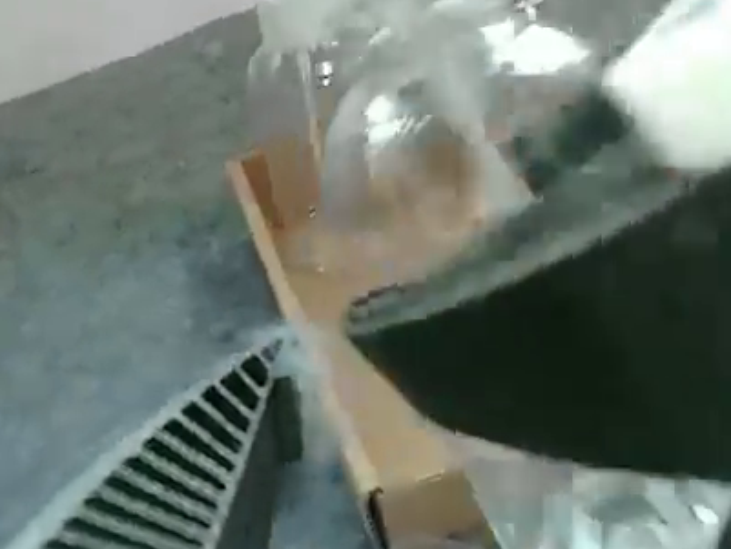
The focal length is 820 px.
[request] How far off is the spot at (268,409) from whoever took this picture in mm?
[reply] Around 119 mm.
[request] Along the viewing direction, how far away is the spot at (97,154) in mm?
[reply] Around 427 mm.
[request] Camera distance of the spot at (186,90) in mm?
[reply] Around 454 mm.
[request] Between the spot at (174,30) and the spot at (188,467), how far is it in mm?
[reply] Around 473 mm.
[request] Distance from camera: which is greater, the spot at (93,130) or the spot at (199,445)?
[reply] The spot at (93,130).
